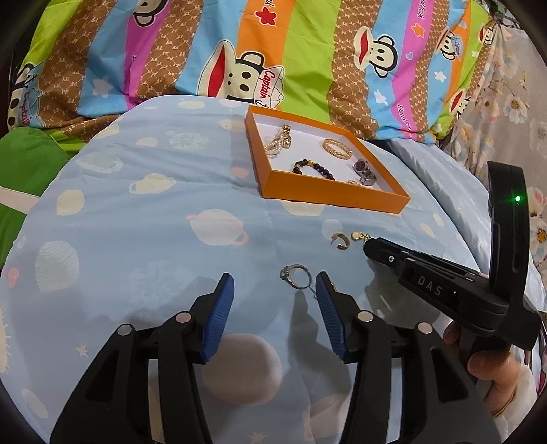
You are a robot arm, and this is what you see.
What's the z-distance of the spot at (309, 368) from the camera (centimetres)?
10.8 cm.
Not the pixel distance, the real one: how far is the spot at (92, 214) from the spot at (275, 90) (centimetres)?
50.2 cm.
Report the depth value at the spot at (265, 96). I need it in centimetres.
46.0 cm.
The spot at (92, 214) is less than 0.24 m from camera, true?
Yes.
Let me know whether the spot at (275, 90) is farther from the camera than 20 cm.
Yes.
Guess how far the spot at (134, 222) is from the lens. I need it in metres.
0.140 m.
